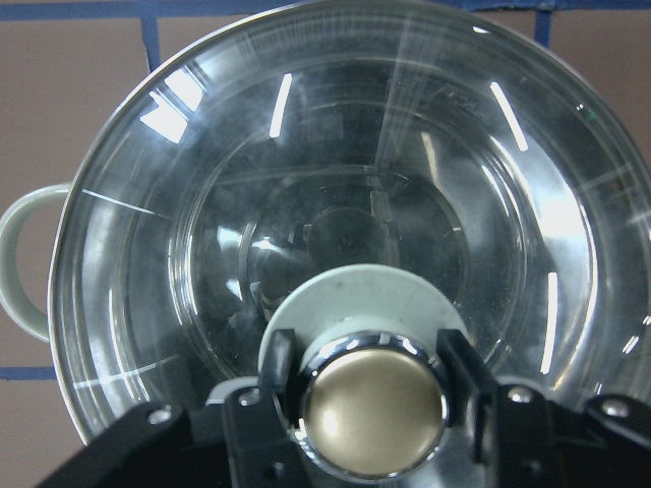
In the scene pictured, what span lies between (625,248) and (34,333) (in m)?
0.241

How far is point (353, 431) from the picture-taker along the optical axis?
0.126m

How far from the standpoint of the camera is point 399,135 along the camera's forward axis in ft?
0.674

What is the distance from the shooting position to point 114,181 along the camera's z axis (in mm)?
179

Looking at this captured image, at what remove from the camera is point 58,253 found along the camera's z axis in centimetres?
17.5

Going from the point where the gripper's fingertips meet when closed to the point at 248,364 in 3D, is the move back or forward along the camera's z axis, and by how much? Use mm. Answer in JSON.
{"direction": "forward", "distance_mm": 64}

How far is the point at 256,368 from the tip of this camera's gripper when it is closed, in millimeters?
82

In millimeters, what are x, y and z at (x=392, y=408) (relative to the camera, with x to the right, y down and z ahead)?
(15, 44, 125)

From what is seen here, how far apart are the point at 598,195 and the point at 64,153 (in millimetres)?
301

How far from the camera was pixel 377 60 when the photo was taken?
0.185m

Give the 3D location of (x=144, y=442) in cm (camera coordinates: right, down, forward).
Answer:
(-3.7, 4.0, 9.4)

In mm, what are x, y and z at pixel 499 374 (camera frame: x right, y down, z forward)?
(77, 61, 221)

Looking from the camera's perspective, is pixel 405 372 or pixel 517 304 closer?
pixel 405 372

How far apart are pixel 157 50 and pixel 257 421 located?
26.1 cm

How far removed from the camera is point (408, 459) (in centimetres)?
12.6

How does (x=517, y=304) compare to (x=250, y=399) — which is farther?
(x=517, y=304)

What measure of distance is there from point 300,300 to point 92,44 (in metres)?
0.242

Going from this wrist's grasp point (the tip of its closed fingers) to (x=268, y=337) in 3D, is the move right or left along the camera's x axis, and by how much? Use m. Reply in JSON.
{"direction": "left", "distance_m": 0.032}

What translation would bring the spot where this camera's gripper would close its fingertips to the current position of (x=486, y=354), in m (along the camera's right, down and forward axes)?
(0.060, 0.014, 0.064)

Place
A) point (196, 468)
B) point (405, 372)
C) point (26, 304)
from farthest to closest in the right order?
point (26, 304) > point (405, 372) > point (196, 468)

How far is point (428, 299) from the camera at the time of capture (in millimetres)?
149

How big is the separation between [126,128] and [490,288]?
6.60 inches

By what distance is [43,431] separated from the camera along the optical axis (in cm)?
34.0

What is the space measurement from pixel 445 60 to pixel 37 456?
1.245 feet

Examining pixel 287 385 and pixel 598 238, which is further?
pixel 598 238

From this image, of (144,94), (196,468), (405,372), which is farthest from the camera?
(144,94)

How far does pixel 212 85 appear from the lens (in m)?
0.181
